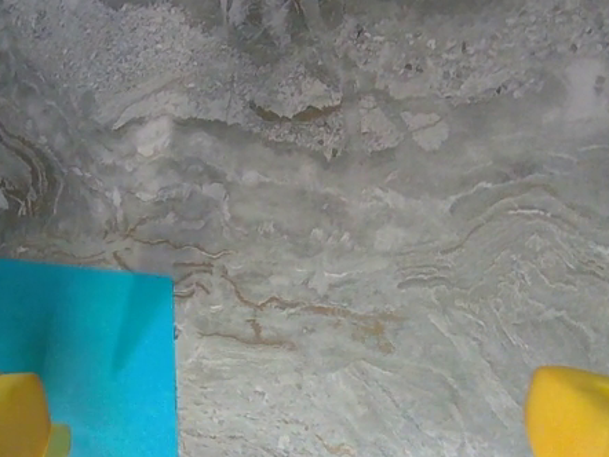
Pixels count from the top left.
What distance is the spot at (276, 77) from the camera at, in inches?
approximately 8.0 inches

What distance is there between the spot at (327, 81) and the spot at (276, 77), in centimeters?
approximately 2.2 centimeters

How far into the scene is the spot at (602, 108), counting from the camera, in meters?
approximately 0.151 meters

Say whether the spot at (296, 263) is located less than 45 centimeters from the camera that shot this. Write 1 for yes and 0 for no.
1

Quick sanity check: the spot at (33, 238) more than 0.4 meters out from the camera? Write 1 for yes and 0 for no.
0

